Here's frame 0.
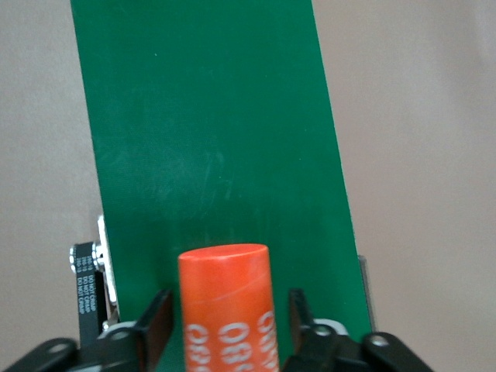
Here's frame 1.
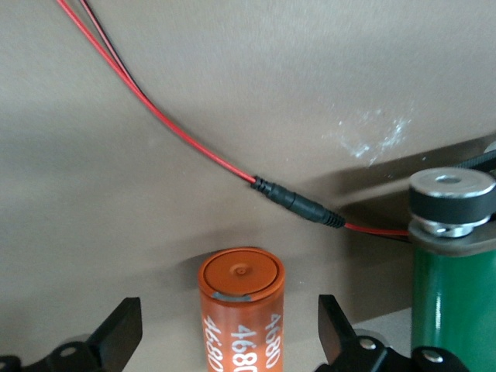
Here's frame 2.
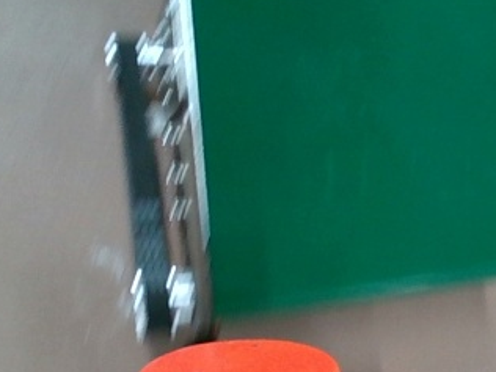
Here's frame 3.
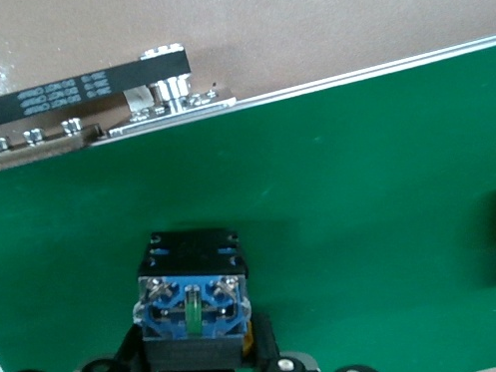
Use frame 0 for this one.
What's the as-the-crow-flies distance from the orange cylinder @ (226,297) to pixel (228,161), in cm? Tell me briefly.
The direct distance between the orange cylinder @ (226,297) and pixel (228,161) works out to 8.2 centimetres.
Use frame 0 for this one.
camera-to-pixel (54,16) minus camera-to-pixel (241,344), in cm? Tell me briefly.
The extra depth of pixel (54,16) over pixel (241,344) is 10.1 centimetres.
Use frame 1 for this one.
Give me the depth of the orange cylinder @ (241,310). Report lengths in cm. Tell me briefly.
From the lens, the orange cylinder @ (241,310) is about 14.0 centimetres away.
